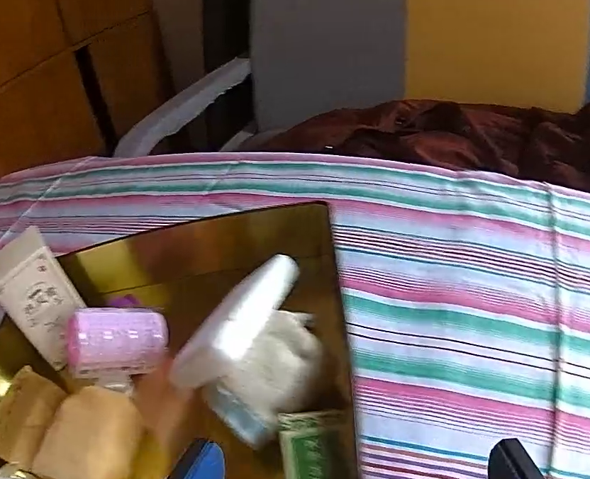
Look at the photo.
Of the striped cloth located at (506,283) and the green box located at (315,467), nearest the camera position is the green box.
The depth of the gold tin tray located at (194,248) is 0.35 metres.
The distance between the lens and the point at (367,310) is 0.29 metres.
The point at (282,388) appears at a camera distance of 0.21 metres.
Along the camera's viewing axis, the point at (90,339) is 0.24 metres out.
